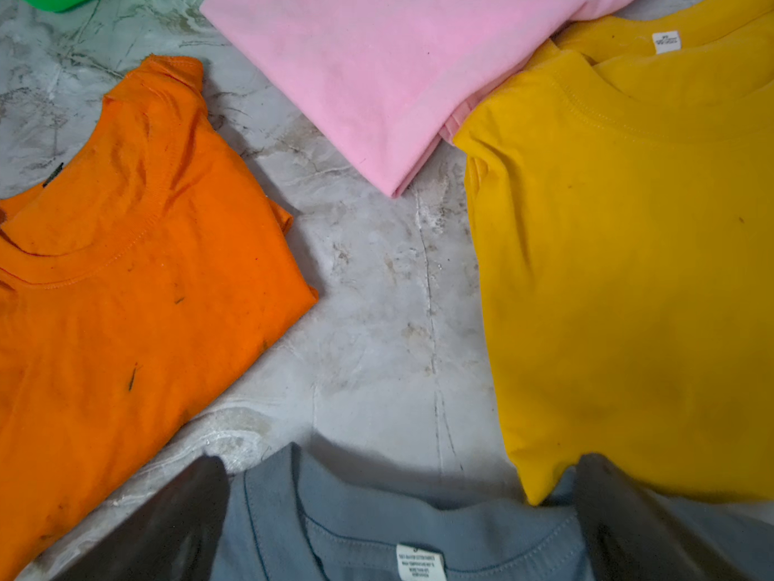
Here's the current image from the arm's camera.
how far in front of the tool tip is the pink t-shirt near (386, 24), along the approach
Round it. ~0.23 m.
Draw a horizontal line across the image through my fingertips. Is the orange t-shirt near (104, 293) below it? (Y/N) N.
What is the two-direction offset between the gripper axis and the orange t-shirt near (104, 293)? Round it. 0.19 m left and 0.04 m down.
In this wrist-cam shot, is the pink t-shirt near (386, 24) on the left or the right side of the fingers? Left.
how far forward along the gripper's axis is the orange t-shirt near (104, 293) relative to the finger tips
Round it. ~0.14 m.
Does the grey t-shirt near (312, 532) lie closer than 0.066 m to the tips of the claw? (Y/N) N.
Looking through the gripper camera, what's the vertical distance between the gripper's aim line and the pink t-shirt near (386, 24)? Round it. 0.11 m up.
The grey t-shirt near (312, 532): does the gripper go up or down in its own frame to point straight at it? Down.
